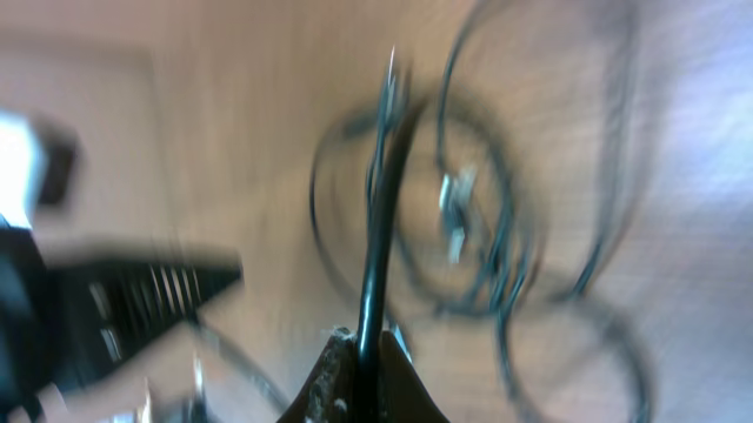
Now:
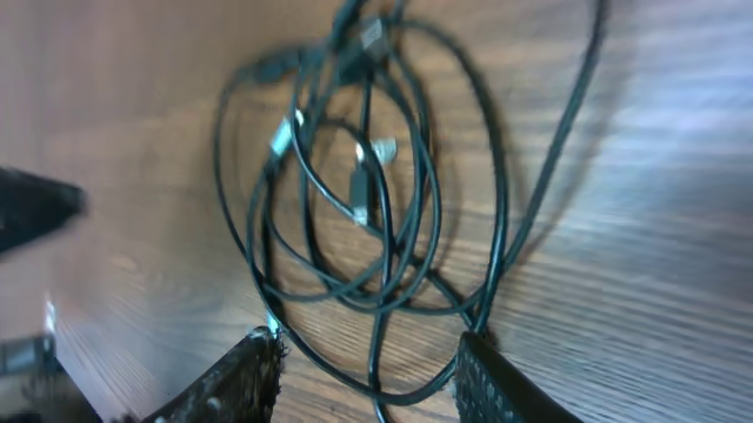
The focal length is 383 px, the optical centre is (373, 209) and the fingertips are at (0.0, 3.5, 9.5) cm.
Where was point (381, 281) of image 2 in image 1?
[491, 288]
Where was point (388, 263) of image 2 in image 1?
[493, 271]
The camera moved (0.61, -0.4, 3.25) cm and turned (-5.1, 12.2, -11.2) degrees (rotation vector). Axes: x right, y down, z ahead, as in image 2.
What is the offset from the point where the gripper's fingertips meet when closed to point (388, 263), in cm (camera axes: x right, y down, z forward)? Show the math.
Same point in image 1: (493, 271)
Lens distortion: small
Without the rotation = (493, 271) rotated by (5.1, -12.2, 11.2) degrees = (397, 248)
Disparity in y = 248 − 263 = -15 px
Pixels from centre = 248 − 209 = 39 px
Depth = (focal length × move down − pixels from centre × move ahead) / disparity = (383 × (-0.4) − 39 × 3.25) / (-15) = (-153.2 − 126.75) / (-15) = -279.95 / (-15) = 18.7 cm
Right of the camera = (x − centre x) × depth / focal length = (388 − 373) × 18.7 / 383 = 0.7 cm
Down from the camera = (y − centre y) × depth / focal length = (263 − 209) × 18.7 / 383 = 2.6 cm
Offset = (right, down, depth) − fingertips = (0.7, 2.6, 18.7) − (0.0, 3.5, 9.5) = (0.7, -0.9, 9.2) cm
Would the fingertips close on that exact spot? no
